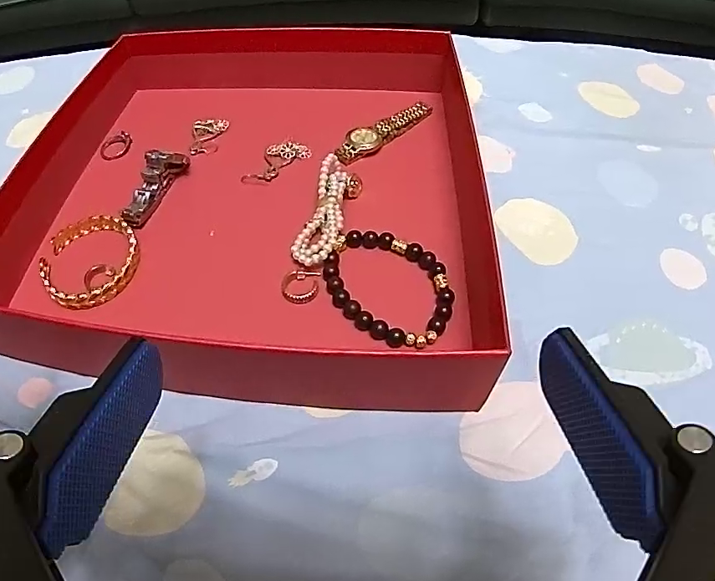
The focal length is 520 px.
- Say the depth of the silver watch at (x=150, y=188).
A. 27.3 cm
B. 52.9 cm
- A
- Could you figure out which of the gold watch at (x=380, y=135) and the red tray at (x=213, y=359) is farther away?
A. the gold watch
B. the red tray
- A
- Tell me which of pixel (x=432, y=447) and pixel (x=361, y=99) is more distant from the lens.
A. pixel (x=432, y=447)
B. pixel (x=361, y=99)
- B
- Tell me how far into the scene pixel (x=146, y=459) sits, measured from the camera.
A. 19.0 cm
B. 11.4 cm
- A
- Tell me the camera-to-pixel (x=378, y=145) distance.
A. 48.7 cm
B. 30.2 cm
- B
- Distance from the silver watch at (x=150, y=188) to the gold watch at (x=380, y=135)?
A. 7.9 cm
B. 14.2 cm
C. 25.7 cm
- B
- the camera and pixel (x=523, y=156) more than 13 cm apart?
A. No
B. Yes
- B
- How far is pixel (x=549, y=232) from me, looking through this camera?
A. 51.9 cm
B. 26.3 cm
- B
